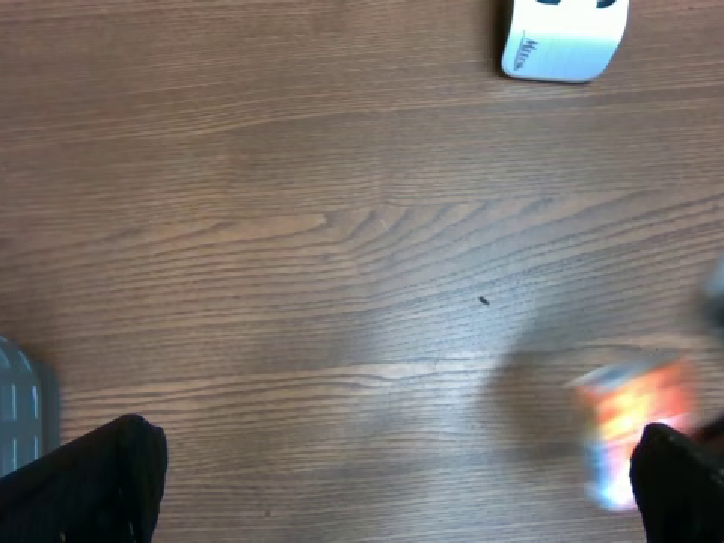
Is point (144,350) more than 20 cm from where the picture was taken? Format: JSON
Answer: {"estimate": true}
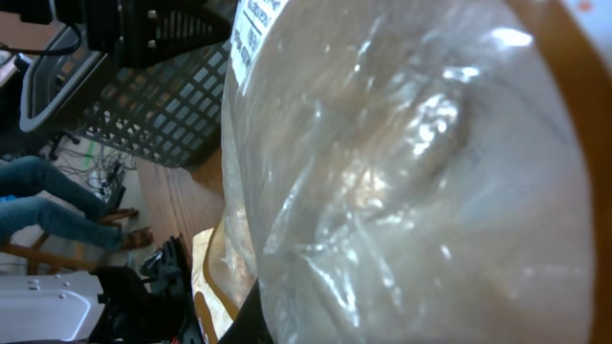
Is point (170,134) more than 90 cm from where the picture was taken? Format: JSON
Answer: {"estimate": false}
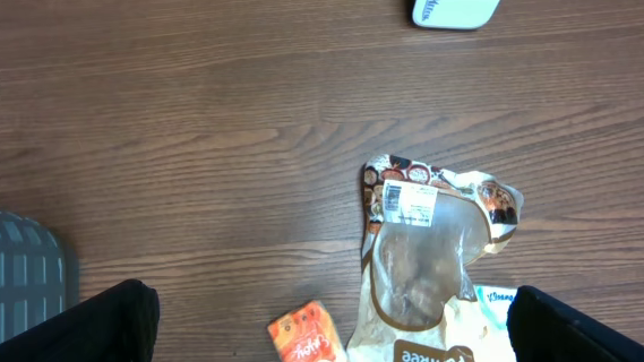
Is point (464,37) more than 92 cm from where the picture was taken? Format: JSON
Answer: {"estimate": false}
